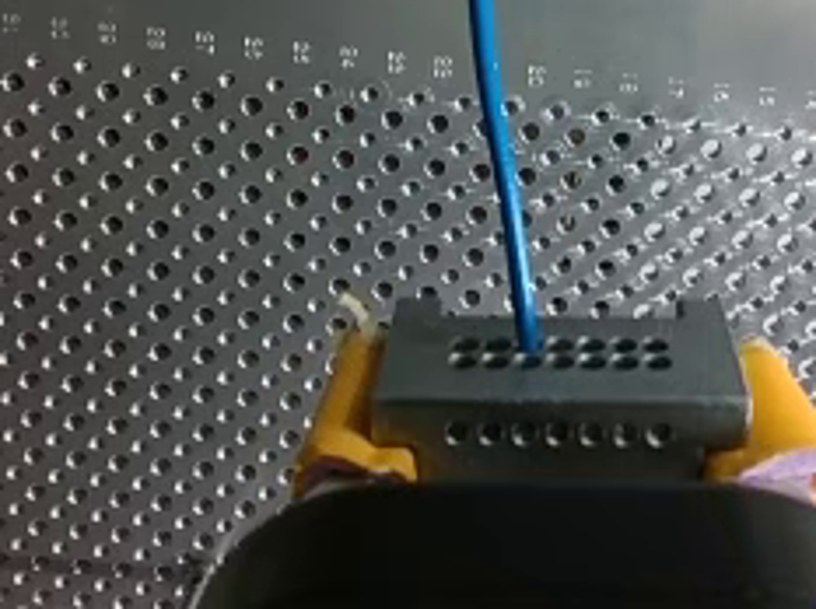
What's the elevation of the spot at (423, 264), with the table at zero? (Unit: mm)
It's 0 millimeters up.
